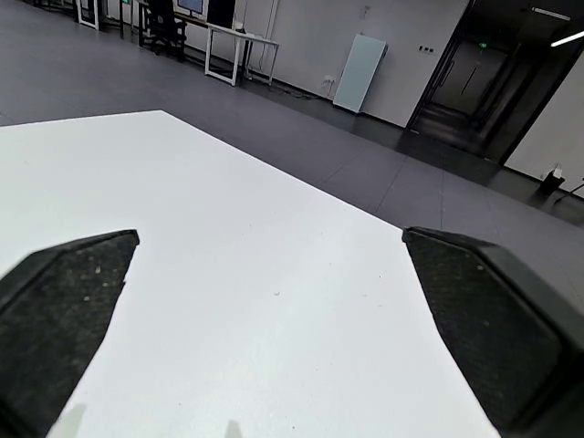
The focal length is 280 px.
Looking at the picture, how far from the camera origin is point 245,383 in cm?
19.1

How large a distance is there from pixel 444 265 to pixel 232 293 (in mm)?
206

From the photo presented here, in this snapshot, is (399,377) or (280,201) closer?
(399,377)

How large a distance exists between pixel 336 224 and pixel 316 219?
0.103 feet

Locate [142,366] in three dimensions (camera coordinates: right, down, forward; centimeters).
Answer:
(-9.3, 9.1, 18.2)

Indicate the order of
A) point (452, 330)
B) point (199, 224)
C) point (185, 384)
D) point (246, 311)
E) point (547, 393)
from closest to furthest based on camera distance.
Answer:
point (547, 393)
point (452, 330)
point (185, 384)
point (246, 311)
point (199, 224)

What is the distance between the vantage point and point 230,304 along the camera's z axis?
24.1 centimetres

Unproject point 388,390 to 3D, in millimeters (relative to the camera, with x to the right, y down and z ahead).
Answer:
(81, 128, 217)

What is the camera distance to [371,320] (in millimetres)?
271

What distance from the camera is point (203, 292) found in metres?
0.244

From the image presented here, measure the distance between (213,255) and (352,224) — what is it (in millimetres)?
226

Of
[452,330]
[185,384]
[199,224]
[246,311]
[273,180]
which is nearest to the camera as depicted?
[452,330]

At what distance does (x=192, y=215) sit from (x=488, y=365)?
1.041ft

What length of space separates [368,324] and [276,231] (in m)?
0.155

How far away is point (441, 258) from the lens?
0.075 meters

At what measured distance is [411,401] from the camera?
0.706 feet

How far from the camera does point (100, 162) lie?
36.9 cm

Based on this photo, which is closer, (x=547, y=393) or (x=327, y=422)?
(x=547, y=393)

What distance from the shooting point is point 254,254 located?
306 mm

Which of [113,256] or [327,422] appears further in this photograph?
[327,422]

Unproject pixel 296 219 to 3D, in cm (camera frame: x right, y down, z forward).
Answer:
(1.5, -1.1, 39.1)

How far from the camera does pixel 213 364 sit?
19.5 cm

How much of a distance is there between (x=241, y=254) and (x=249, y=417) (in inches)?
6.18
